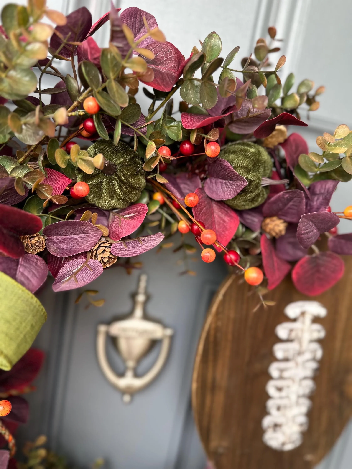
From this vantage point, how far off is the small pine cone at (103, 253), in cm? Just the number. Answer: 42.3
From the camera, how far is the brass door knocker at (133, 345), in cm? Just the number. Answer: 68.2
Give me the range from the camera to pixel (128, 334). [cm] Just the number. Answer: 67.8
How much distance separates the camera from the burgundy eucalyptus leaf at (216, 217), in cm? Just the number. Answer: 47.2
